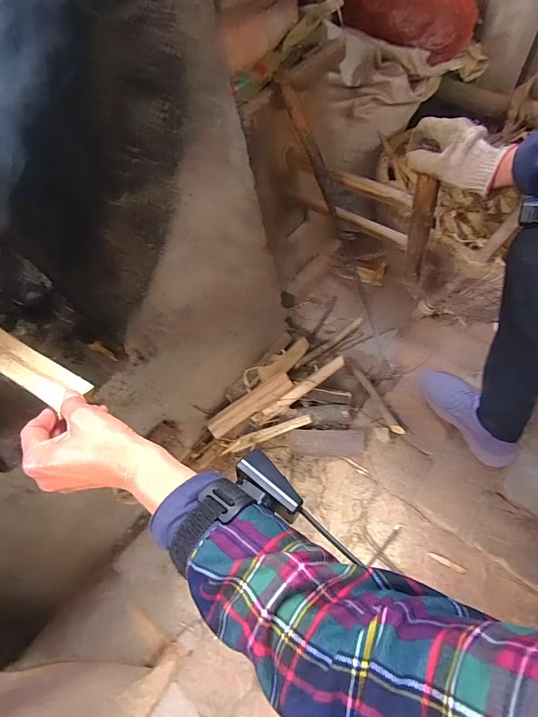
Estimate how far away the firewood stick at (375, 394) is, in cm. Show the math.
Edges: (347, 358), (401, 435)
True span ~ 22.3 cm
Apparent span = sqrt((401 - 347)**2 + (435 - 358)**2) = 94 px
Focal length ~ 350 px
Distance = focal length * true span / apparent span = 350 * 22.3 / 94 = 83.0 cm
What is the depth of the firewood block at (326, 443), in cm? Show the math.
Edges: (286, 443), (365, 443)
True span ~ 17.2 cm
Apparent span = 365 - 286 = 79 px
Distance = focal length * true span / apparent span = 350 * 17.2 / 79 = 76.2 cm
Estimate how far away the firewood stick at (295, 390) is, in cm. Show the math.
Edges: (253, 423), (344, 358)
True span ~ 24.7 cm
Apparent span = sqrt((344 - 253)**2 + (423 - 358)**2) = 112 px
Distance = focal length * true span / apparent span = 350 * 24.7 / 112 = 77.2 cm
